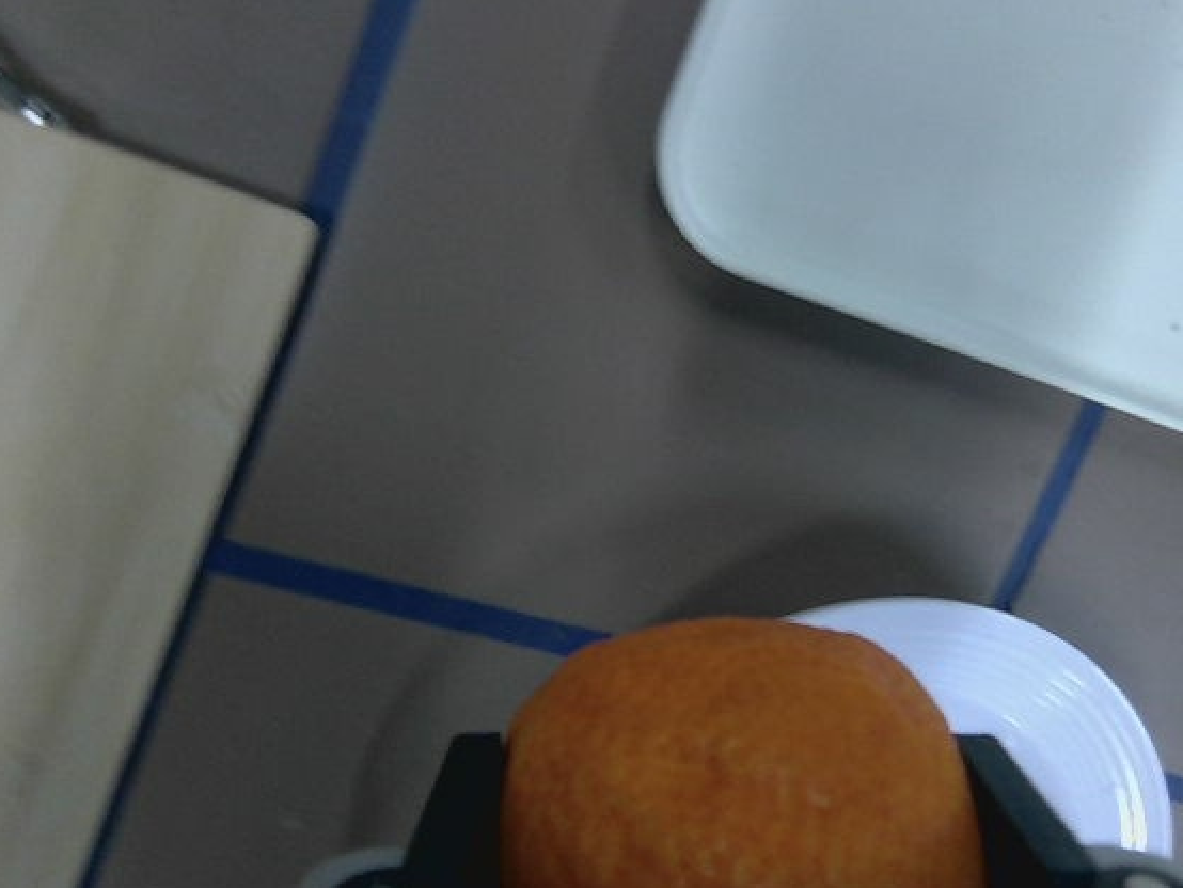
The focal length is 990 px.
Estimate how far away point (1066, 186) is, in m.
0.30
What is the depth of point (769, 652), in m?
0.15
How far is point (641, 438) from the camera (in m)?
0.29
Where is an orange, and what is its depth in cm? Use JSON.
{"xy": [748, 775], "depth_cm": 12.7}
